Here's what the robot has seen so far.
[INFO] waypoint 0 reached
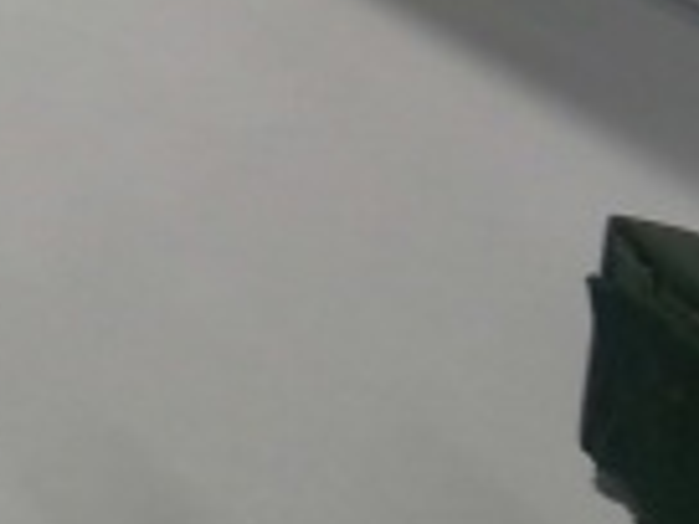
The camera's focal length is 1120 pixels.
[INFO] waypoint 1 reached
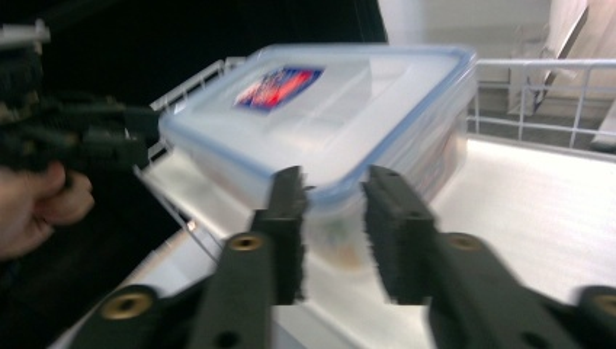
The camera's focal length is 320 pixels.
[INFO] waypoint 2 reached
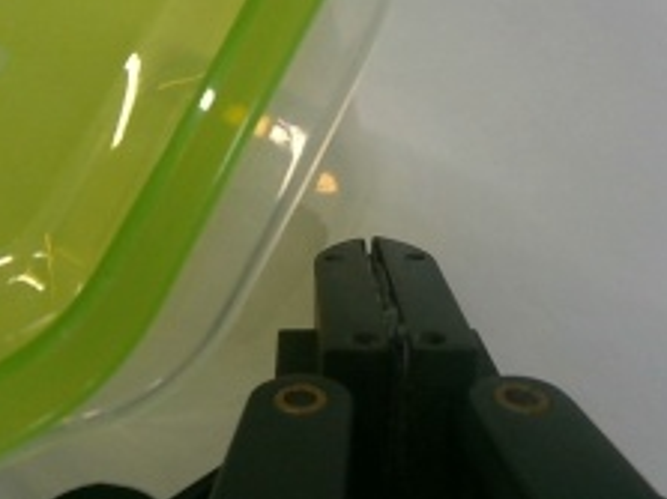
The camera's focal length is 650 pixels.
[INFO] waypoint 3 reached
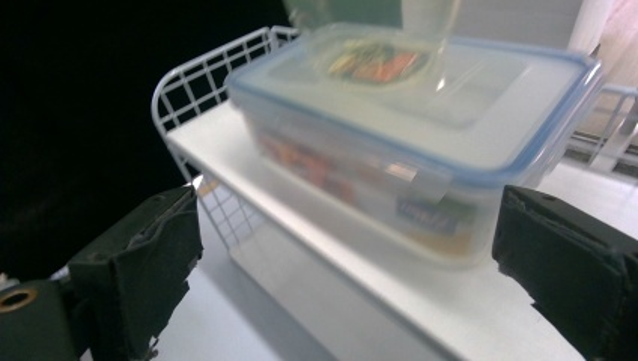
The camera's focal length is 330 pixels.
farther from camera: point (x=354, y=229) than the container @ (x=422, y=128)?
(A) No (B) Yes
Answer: B
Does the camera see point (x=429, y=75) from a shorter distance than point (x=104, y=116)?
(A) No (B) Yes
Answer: B
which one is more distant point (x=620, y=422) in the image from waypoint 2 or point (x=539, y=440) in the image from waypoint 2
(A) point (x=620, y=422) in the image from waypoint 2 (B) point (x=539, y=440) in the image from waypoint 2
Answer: A
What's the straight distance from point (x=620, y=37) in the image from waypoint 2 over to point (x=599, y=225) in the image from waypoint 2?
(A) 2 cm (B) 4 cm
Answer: B
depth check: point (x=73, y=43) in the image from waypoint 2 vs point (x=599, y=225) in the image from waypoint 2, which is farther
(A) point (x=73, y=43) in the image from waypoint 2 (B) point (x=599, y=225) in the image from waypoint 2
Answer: A
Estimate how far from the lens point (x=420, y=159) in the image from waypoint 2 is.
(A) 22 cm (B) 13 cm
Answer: B
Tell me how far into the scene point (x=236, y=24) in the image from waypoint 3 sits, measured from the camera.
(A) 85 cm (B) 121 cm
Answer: B
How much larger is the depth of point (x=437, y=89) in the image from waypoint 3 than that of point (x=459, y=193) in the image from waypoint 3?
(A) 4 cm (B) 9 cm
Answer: A
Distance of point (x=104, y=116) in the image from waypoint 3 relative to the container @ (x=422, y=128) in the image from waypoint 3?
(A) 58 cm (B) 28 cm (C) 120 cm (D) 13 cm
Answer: C
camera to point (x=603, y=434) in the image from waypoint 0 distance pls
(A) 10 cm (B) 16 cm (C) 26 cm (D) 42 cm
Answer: A
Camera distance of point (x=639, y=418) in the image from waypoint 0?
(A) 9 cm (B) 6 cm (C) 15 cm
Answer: A
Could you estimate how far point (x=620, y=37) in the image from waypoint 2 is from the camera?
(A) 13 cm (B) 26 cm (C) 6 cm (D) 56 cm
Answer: A
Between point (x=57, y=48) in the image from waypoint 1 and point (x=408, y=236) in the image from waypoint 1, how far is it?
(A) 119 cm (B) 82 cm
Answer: A
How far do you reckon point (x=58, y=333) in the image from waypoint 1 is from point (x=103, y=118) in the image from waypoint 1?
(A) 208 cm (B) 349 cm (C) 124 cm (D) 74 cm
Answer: C
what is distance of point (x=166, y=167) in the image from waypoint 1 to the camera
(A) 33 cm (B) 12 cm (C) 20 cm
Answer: A
